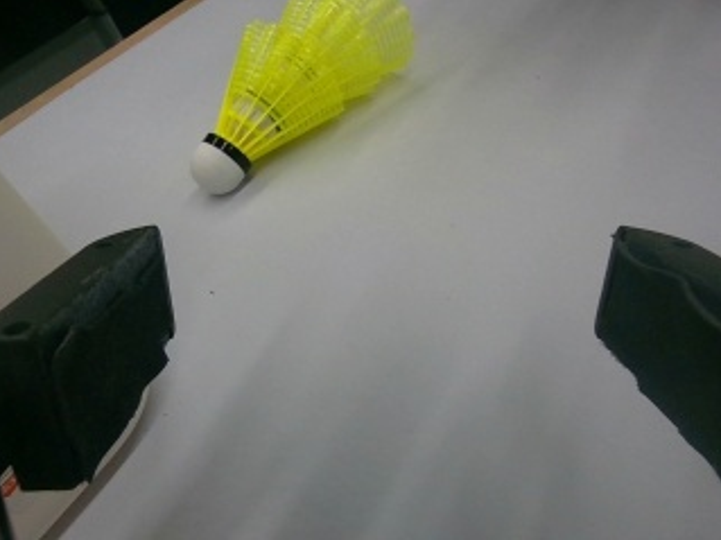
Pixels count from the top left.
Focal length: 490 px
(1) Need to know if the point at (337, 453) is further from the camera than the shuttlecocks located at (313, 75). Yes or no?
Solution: no
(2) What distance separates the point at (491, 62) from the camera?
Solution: approximately 28.7 centimeters
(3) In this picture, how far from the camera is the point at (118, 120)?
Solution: approximately 34.6 centimeters
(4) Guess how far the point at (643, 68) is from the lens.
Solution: approximately 24.9 centimeters
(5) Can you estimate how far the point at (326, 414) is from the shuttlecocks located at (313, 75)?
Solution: approximately 17.0 centimeters
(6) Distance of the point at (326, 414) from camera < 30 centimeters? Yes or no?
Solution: yes
